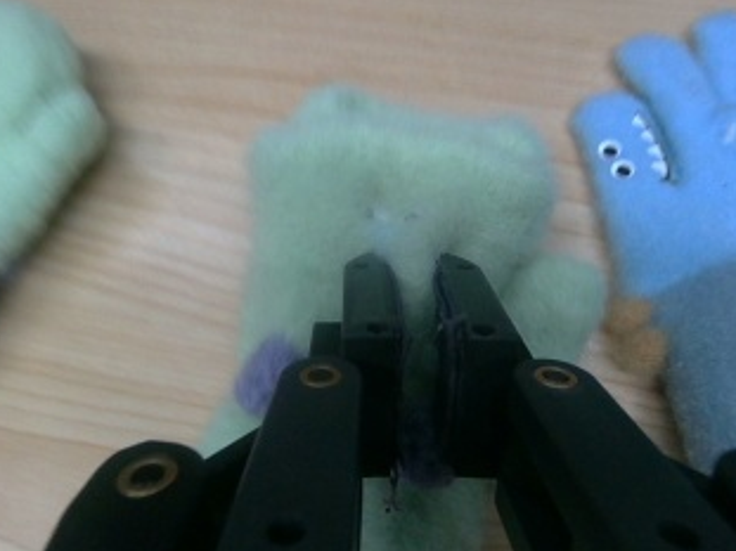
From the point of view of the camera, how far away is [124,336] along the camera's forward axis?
127 millimetres

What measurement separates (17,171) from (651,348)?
6.17 inches

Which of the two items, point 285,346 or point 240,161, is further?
point 240,161

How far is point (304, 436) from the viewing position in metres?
0.058

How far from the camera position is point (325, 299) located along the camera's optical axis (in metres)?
0.094

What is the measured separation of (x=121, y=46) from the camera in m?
0.170

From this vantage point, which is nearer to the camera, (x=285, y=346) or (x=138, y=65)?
(x=285, y=346)

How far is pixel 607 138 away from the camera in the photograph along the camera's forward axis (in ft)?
0.441

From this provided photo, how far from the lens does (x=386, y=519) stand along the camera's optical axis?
7.9cm

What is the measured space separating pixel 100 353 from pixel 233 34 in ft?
0.362

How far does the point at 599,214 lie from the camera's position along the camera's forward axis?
132 mm

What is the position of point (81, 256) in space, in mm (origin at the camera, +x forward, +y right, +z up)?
(137, -77, 5)

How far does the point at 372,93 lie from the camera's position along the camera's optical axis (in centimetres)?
15.4

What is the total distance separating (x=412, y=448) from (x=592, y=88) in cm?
12.3

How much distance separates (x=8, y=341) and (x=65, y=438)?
3.2cm

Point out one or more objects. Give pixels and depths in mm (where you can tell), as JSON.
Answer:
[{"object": "green mitten", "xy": [401, 190]}, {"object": "blue glove", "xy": [734, 169], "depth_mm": 125}]

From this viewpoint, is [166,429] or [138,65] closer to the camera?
[166,429]

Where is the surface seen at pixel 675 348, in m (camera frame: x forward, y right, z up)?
(0.108, 0.064, -0.015)
